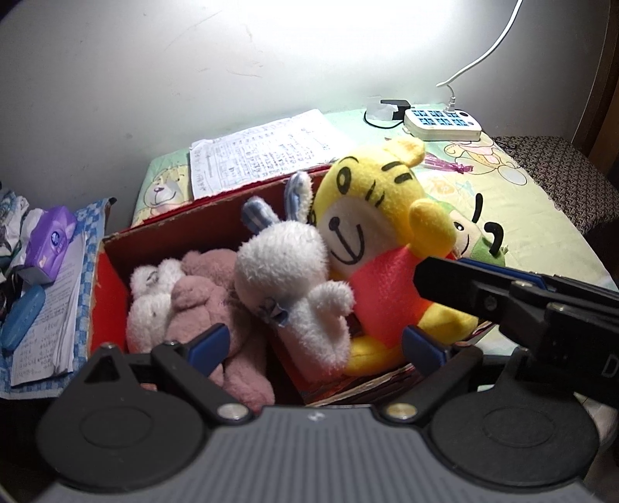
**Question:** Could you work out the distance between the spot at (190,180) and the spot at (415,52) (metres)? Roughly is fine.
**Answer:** 0.57 m

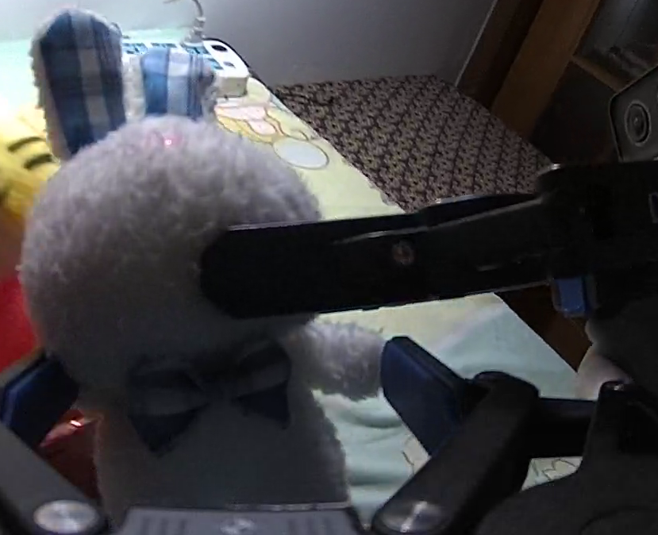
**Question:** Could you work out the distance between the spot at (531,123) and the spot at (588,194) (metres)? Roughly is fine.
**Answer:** 1.60 m

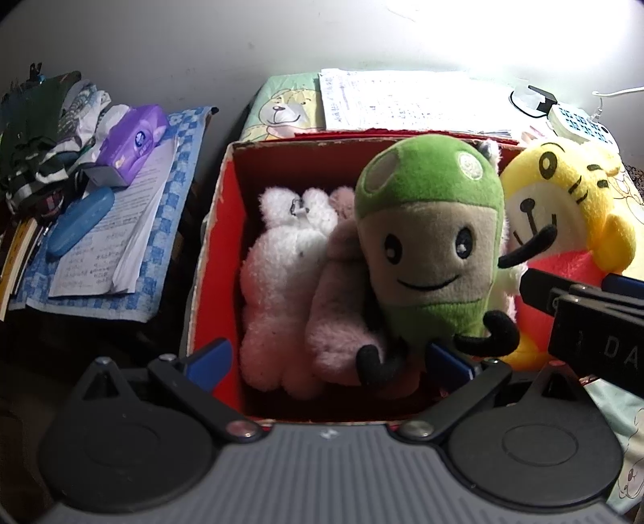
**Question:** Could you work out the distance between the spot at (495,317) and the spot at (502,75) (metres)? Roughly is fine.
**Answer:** 0.62 m

